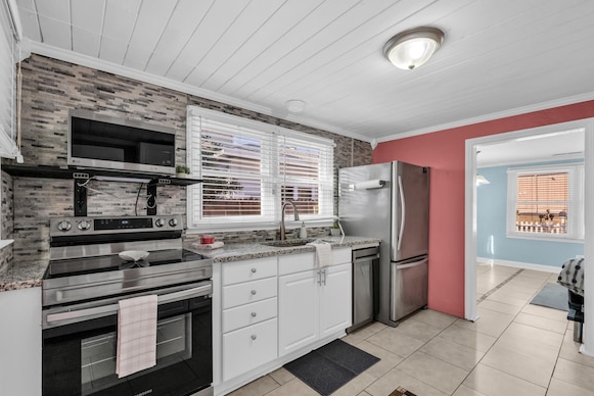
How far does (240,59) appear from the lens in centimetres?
202

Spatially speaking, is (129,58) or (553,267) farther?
(553,267)

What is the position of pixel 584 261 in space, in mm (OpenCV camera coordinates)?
(2642, 593, 2705)

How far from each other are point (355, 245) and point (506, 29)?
6.66 ft

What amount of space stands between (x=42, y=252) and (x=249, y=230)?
1.57m

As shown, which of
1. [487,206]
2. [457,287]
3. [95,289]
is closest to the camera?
[95,289]

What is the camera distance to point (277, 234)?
3081 millimetres

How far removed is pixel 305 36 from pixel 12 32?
163 centimetres

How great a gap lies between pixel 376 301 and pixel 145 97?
3.06 m

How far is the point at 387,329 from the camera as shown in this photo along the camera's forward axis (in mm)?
3078

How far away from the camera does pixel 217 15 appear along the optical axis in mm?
1567

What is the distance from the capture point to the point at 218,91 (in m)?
2.57

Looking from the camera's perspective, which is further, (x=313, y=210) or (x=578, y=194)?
(x=578, y=194)

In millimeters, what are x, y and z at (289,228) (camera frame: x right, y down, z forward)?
(-86, 343, 3201)

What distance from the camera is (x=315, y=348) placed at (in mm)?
2615

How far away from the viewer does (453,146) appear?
3531 mm

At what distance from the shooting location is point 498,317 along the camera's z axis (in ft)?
11.3

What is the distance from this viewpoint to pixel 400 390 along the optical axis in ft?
6.72

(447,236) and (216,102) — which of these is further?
(447,236)

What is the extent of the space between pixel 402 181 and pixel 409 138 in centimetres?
103

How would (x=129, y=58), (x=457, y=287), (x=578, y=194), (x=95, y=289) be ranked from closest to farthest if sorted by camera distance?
(x=95, y=289), (x=129, y=58), (x=457, y=287), (x=578, y=194)

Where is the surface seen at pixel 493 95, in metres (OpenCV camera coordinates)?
(1.80, -0.94, 2.71)

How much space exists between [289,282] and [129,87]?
6.50 ft
